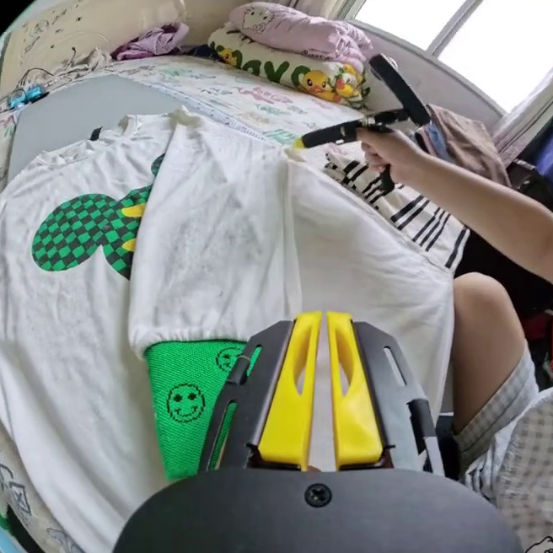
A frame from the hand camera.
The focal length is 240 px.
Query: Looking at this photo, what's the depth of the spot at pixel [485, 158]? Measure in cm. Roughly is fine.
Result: I'd estimate 77 cm.
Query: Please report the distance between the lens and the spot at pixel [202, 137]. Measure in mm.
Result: Maybe 543 mm.
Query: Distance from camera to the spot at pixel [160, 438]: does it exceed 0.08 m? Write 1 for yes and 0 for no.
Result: 1
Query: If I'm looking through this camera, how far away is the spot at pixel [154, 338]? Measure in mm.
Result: Around 221 mm.
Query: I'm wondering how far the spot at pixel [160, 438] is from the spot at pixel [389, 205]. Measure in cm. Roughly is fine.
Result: Close to 69 cm.
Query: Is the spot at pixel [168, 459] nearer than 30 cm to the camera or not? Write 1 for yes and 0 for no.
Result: 1
